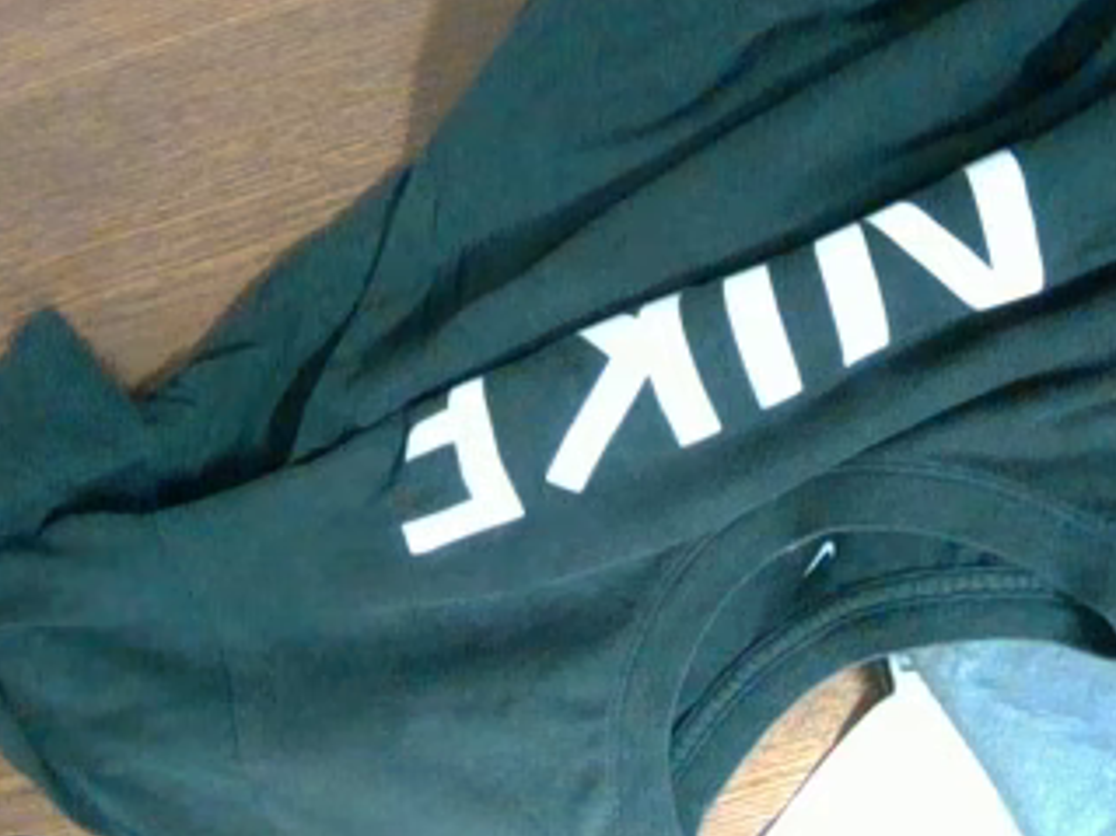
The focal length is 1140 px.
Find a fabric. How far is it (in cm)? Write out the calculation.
Position in the image: (974, 197)
Opposite edges: (514, 33), (998, 636)
Size in pixels = √((998 − 514)² + (636 − 33)²) = 773 px
Actual size ≈ 27.5 cm
Distance from the camera = focal length × actual size ÷ size in pixels = 1140 × 27.5 ÷ 773 = 40.6 cm
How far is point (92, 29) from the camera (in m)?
0.466
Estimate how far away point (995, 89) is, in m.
0.391
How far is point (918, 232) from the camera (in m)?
0.380
